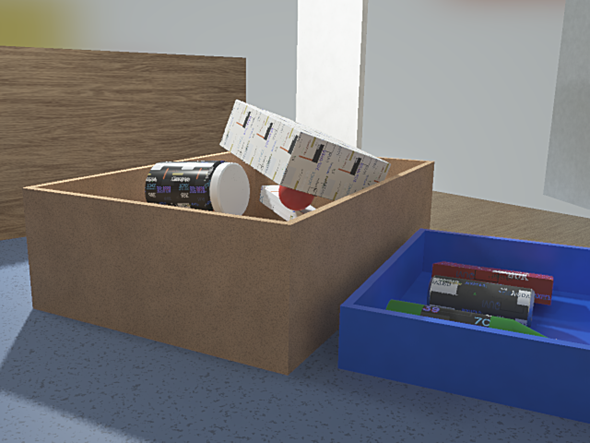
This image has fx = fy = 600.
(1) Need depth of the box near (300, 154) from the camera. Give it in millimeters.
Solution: 866 mm
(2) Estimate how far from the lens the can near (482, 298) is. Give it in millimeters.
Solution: 781 mm
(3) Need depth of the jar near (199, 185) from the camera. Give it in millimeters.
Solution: 770 mm
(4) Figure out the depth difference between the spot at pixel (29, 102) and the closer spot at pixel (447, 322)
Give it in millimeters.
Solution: 593 mm
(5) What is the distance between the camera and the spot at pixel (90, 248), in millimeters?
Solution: 755 mm
